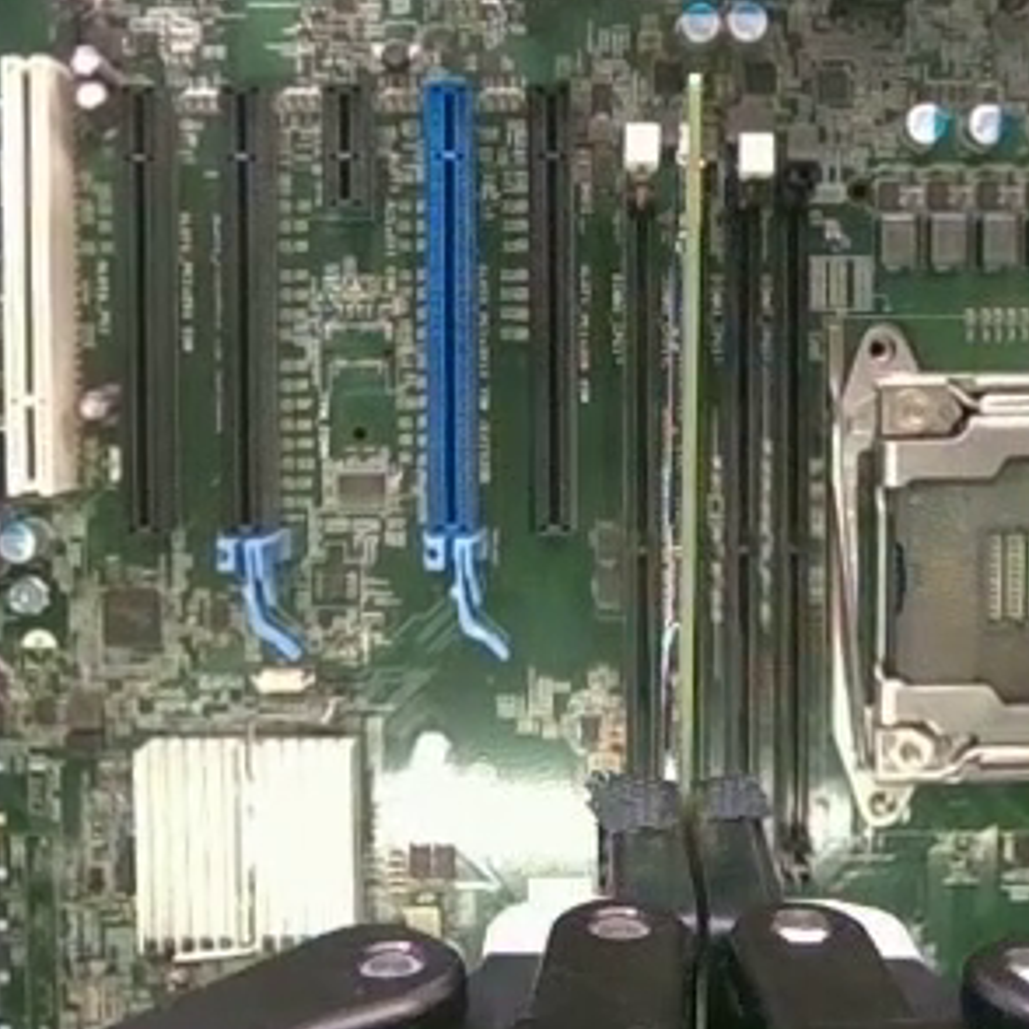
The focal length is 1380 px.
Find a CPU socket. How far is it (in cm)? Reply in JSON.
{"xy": [1020, 610], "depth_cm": 28.4}
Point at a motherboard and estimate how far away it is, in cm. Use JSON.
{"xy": [505, 355], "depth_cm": 28.3}
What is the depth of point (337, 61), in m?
0.28
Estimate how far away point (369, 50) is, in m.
0.28
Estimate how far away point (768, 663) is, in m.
0.28
